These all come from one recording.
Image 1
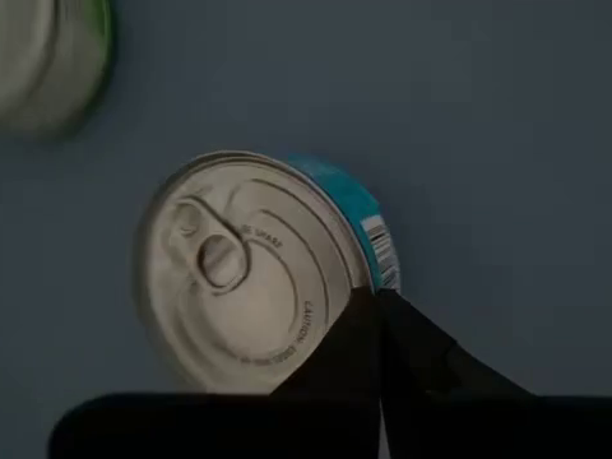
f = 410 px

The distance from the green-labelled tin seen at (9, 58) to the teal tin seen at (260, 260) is 111 millimeters.
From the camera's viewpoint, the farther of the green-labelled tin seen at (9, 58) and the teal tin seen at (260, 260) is the green-labelled tin.
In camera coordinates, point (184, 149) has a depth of 168 millimeters.
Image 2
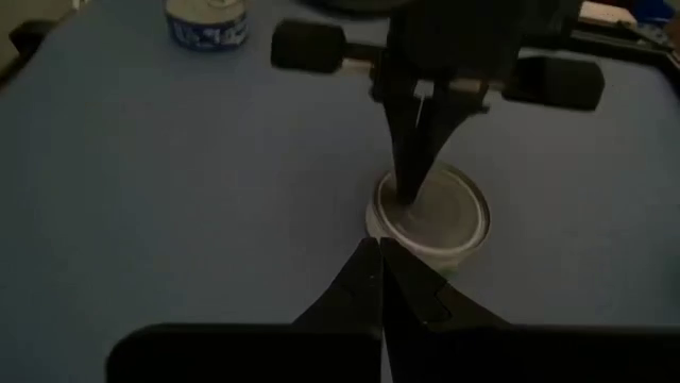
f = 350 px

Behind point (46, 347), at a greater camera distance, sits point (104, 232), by 43 millimeters.
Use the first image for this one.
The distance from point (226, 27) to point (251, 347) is 119 millimeters.
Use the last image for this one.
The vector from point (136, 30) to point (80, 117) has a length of 137 millimeters.
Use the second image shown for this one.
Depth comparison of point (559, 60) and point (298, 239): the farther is point (298, 239).
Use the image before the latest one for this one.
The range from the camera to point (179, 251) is 133 millimeters.
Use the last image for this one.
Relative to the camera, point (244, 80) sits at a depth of 342 millimeters.
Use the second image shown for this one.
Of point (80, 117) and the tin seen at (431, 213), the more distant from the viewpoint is point (80, 117).
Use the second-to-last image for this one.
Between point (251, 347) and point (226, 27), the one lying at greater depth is point (226, 27).
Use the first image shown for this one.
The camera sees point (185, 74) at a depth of 166 millimeters.
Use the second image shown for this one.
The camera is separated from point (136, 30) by 365 millimeters.
